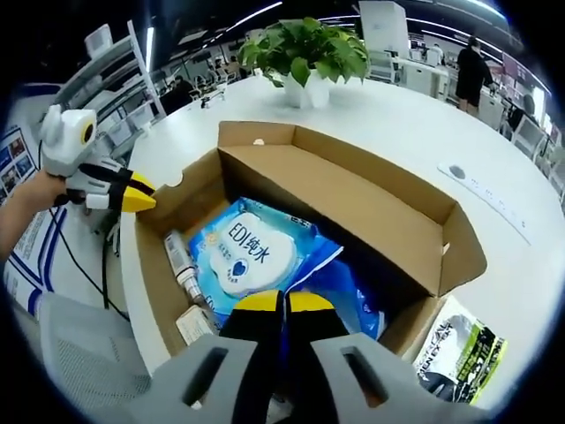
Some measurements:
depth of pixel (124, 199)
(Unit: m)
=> 0.159
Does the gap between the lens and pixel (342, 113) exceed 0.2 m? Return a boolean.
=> True
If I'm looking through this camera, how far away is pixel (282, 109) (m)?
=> 0.543
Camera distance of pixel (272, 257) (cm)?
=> 13.4
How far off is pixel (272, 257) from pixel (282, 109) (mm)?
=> 545
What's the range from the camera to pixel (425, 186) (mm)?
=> 184
